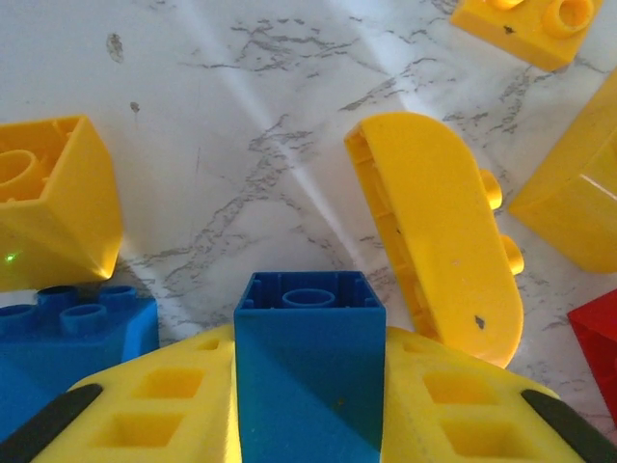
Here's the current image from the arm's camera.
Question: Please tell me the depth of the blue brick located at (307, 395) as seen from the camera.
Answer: Somewhere near 7.9 cm.

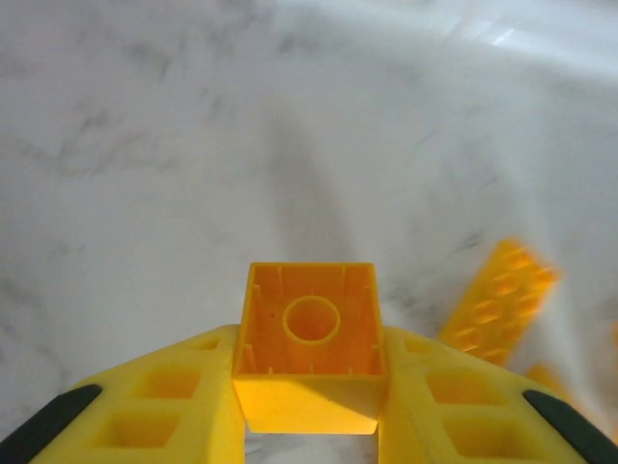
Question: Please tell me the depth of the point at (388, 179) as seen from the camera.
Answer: Somewhere near 19.5 cm.

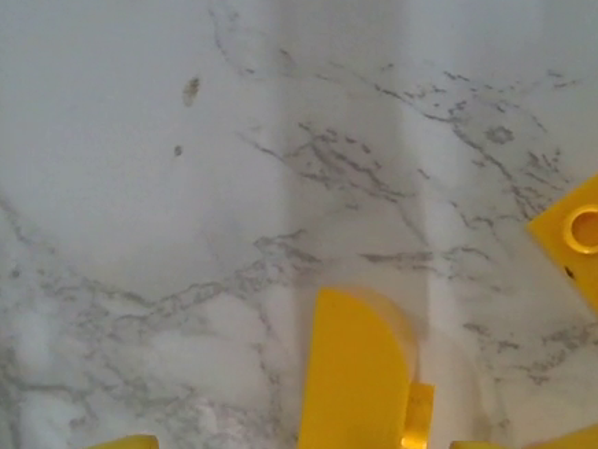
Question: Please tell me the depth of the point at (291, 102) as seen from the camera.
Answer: Somewhere near 13.8 cm.

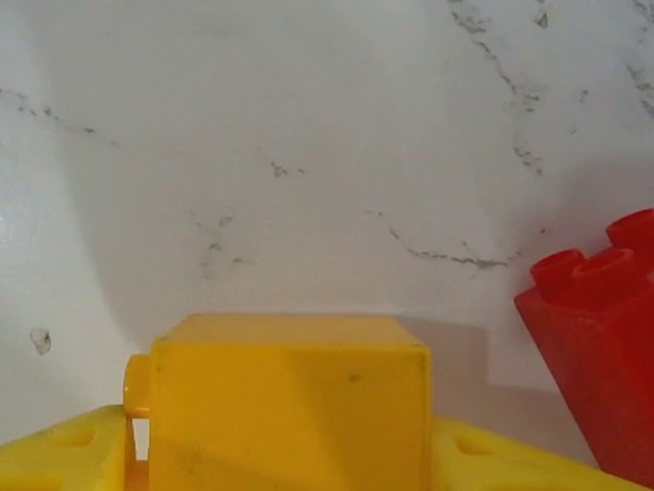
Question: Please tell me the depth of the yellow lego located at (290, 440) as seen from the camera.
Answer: Somewhere near 8.2 cm.

